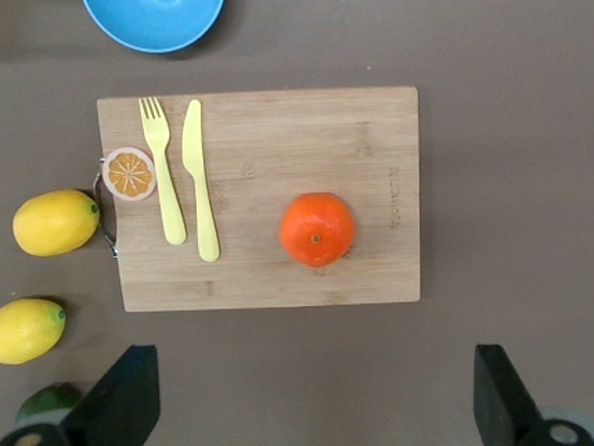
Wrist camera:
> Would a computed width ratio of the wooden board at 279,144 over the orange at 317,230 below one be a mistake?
yes
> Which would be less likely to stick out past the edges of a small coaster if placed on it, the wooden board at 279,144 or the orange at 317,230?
the orange
